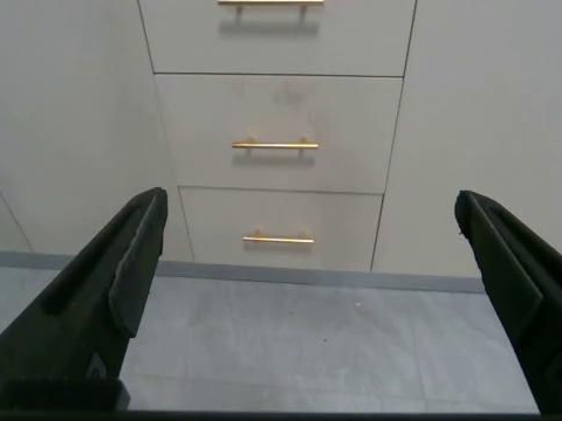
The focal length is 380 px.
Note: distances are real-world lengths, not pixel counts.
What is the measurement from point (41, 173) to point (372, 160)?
0.69 m

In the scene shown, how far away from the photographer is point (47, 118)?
0.73 meters

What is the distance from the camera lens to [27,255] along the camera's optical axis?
1.03m

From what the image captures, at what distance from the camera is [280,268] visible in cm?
94.7

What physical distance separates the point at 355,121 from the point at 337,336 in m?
0.49

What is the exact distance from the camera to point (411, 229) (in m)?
0.84

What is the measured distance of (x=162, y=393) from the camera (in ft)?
2.70

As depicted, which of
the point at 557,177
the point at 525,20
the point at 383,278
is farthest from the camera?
the point at 383,278

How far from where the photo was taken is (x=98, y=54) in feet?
2.10

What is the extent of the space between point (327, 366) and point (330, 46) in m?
0.65

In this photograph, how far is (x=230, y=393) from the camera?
32.21 inches

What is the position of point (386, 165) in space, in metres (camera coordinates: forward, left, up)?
(0.730, -0.203, 0.087)

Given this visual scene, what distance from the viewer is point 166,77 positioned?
65.4cm

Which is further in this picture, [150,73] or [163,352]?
[163,352]

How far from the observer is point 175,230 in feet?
2.95

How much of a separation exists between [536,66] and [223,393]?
2.773 ft

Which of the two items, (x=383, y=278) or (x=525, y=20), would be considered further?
(x=383, y=278)

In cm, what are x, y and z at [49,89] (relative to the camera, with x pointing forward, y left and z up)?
(69.0, 41.5, 21.8)

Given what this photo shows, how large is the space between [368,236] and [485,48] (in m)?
0.43

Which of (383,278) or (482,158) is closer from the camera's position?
(482,158)

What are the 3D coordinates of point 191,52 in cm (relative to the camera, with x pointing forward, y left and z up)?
(62.2, 14.5, 25.8)

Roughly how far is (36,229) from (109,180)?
0.958ft

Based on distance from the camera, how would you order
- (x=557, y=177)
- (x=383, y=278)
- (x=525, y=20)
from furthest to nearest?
(x=383, y=278) → (x=557, y=177) → (x=525, y=20)
